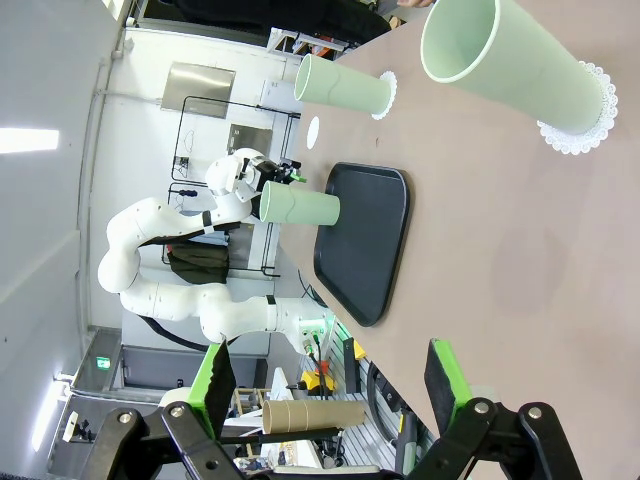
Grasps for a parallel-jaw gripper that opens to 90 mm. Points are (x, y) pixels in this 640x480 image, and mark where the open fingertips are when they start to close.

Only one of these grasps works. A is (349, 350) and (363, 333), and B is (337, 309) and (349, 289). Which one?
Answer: B

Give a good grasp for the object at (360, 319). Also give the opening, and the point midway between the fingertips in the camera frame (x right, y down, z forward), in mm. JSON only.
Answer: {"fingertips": [[357, 328], [363, 303]], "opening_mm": 48, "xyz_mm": [68, 110, 626]}

